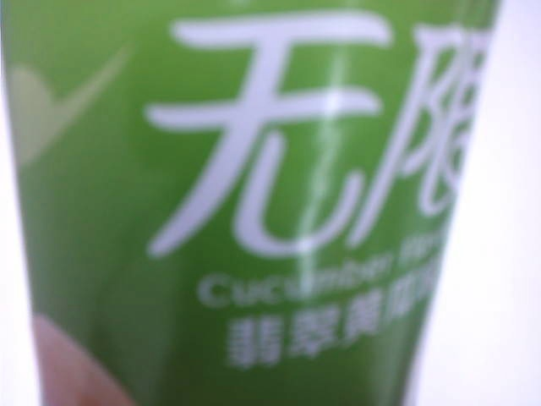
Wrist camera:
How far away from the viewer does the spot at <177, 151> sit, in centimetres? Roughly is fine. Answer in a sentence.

The estimated depth of the spot at <177, 151> from the camera is 6 cm.

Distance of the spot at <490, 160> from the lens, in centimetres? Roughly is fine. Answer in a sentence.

Measured from the camera, the spot at <490, 160> is 22 cm away.

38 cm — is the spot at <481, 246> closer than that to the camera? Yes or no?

yes

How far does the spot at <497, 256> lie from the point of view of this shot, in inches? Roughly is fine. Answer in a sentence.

The estimated depth of the spot at <497, 256> from the camera is 9 in.

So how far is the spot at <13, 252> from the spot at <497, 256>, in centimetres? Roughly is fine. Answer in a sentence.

Between the spot at <13, 252> and the spot at <497, 256>, the distance is 32 cm.

